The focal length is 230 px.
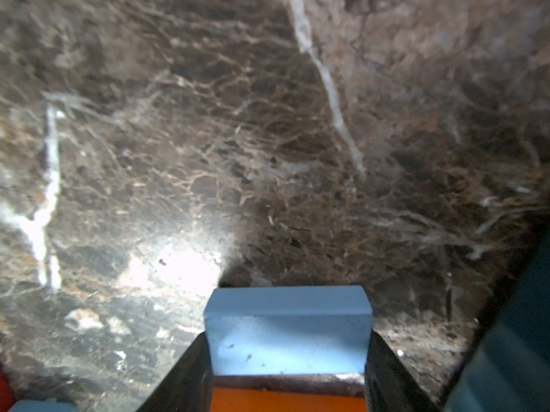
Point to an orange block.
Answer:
(286, 399)

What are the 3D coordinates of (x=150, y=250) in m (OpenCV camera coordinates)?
(-0.049, 0.017, 0.094)

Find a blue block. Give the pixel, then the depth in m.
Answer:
(288, 332), 0.083 m

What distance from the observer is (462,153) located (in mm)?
76

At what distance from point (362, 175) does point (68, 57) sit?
0.329 ft

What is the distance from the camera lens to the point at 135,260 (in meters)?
0.10

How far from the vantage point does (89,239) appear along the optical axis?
3.70 inches

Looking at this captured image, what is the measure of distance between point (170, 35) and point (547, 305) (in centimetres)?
14.3

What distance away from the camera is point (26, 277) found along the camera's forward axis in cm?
10.1

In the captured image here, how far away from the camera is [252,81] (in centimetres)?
7.4

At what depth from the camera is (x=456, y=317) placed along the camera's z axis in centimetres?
9.6

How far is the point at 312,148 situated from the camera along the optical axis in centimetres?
7.9

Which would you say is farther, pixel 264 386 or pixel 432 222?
pixel 264 386

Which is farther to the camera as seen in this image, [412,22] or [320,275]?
[320,275]

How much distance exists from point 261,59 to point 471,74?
65 millimetres

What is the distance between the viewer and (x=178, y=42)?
0.07 meters

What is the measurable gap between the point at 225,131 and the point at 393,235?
0.07 m

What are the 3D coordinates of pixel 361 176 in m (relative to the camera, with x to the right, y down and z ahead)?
(0.031, -0.009, 0.081)

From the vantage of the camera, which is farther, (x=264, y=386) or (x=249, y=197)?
(x=264, y=386)
